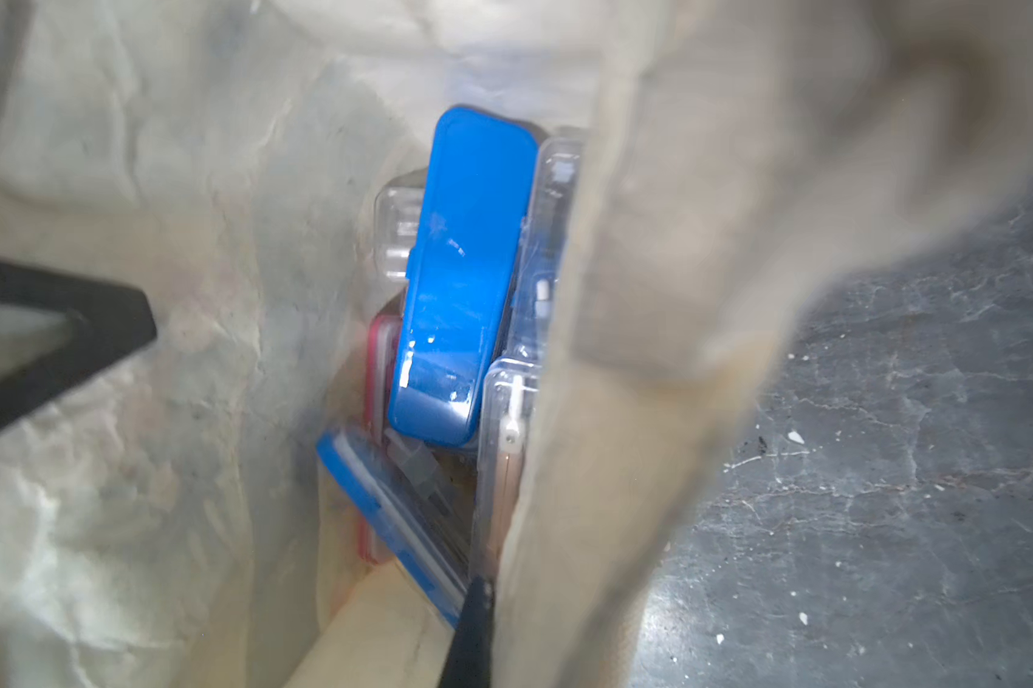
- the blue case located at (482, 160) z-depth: 6 in
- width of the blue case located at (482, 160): 2 in
